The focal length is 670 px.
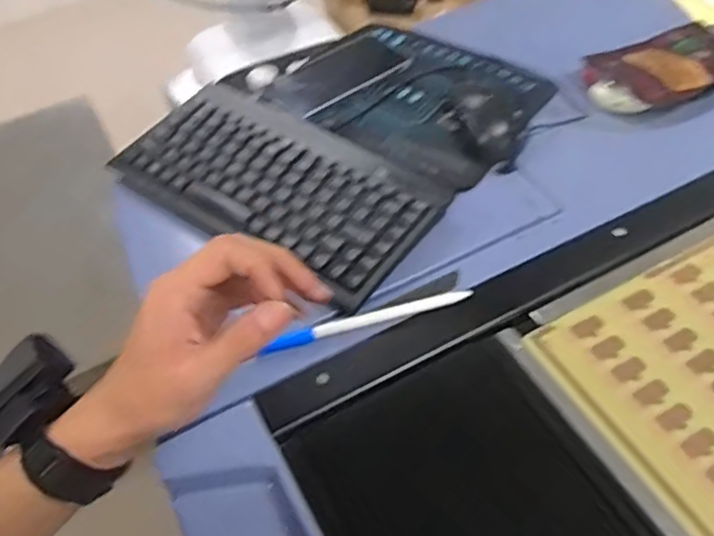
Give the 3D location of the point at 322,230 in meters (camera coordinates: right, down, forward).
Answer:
(-0.028, -0.031, 0.544)

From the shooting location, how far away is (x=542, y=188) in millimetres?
596

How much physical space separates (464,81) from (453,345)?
31.4 centimetres

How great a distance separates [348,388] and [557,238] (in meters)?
0.222

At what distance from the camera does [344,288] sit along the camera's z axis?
0.512 meters

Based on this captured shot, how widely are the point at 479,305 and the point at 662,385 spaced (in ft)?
0.457

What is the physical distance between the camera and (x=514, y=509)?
41.5 cm

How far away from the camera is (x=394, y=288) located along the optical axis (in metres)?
0.523

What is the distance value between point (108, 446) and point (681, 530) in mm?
339

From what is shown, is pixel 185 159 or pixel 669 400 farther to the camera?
pixel 185 159

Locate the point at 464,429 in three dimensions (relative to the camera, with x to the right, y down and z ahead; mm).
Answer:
(72, 108, 445)

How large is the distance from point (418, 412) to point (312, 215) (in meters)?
0.191

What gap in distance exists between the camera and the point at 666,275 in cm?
52.6

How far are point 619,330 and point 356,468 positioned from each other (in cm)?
22.3

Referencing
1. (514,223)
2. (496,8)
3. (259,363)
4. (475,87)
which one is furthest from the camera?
(496,8)

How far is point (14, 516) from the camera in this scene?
379 mm

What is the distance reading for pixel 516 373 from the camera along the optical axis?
0.469 meters

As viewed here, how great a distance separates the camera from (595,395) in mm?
465

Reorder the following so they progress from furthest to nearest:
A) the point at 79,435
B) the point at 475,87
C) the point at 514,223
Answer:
the point at 475,87 > the point at 514,223 > the point at 79,435

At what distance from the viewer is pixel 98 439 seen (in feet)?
1.174

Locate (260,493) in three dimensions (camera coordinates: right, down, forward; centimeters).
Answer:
(-6.6, 15.3, 45.0)

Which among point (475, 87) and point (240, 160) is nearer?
point (240, 160)
